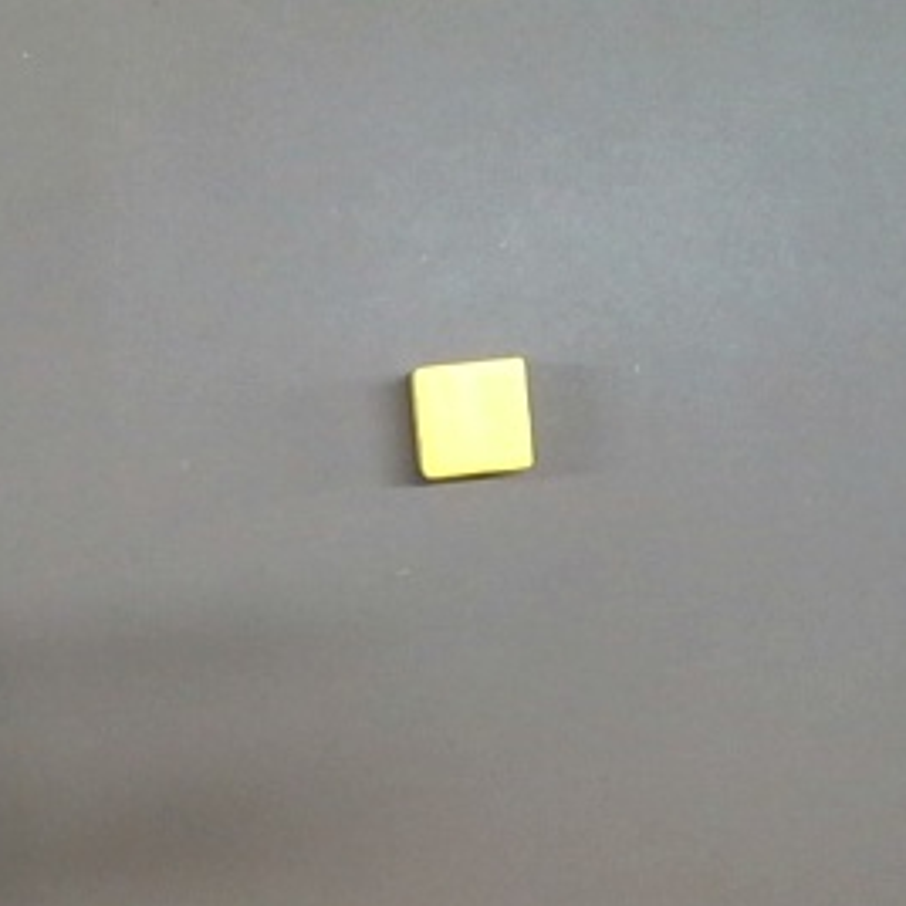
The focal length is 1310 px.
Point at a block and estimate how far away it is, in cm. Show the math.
Position in the image: (471, 420)
Opposite edges: (466, 364), (477, 478)
Apparent size = √((477 - 466)² + (478 - 364)²) = 115 px
Physical size ≈ 5.2 cm
Distance from the camera = focal length · physical size / apparent size = 1310 · 5.2 / 115 = 59.2 cm
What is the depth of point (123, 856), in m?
0.685
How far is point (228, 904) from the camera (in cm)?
68.8
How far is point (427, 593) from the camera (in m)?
0.656
